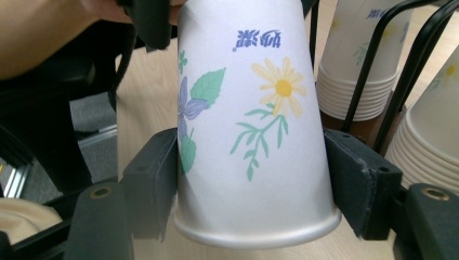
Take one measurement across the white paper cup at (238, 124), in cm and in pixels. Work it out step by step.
Real span ≈ 4.4 cm
Opposite edges: (179, 124), (320, 124)
Span in the image = 320 − 179 = 141 px
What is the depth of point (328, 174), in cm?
7.3
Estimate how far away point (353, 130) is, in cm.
23.3
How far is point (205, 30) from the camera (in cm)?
7.1
